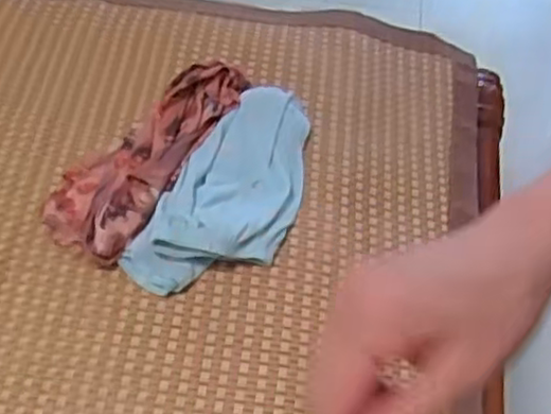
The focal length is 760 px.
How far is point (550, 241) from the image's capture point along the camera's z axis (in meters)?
0.298

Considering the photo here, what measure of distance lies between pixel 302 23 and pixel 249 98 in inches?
7.90

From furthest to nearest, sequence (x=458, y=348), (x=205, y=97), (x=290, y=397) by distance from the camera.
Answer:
(x=205, y=97)
(x=290, y=397)
(x=458, y=348)

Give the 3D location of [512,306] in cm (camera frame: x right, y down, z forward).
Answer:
(8.9, 3.7, 27.9)

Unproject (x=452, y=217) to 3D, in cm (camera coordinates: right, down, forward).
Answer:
(21.9, 1.2, 92.7)

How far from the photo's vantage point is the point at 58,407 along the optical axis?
724 millimetres

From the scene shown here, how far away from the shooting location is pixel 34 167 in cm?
87.9

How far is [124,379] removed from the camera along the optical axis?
74.0 centimetres

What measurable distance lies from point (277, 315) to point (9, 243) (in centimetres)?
29.9

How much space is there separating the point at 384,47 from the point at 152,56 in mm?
338

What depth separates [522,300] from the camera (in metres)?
0.282

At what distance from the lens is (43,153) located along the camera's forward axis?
0.889m

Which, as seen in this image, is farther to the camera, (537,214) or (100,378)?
(100,378)

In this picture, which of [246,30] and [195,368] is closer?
[195,368]

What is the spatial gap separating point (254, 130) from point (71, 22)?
36.2cm

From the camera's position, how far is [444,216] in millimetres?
929

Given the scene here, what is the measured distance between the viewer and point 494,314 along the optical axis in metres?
0.275

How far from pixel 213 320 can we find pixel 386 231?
0.239 m

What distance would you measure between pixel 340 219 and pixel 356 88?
0.226 meters

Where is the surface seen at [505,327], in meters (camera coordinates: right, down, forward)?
(0.086, 0.045, 0.276)

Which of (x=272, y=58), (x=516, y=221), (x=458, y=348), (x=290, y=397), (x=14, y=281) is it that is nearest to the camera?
(x=458, y=348)

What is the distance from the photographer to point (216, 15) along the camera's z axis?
1084 millimetres
